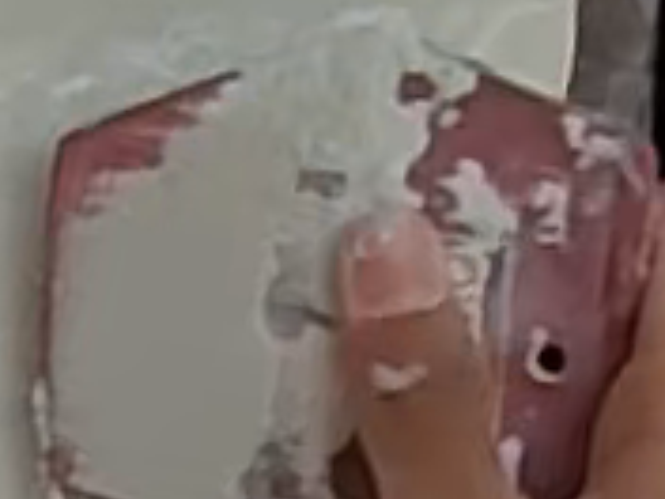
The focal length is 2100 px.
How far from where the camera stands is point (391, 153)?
32.7 centimetres

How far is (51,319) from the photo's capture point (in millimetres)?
345

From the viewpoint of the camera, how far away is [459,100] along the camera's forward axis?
0.32 m

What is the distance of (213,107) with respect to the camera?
333 millimetres

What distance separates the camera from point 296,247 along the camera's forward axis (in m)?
0.33

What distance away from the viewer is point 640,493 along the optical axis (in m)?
0.30

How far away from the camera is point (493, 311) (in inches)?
12.86

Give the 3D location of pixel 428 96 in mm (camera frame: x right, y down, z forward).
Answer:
(15, -23, 325)

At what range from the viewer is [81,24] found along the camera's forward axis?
1.199 feet

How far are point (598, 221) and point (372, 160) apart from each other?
0.04 meters

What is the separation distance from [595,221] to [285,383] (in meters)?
0.06

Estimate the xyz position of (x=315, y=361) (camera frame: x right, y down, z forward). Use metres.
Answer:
(-0.003, 0.018, 0.335)

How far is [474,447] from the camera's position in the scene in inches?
11.90

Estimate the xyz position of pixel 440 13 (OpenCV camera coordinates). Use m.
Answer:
(0.019, -0.043, 0.386)
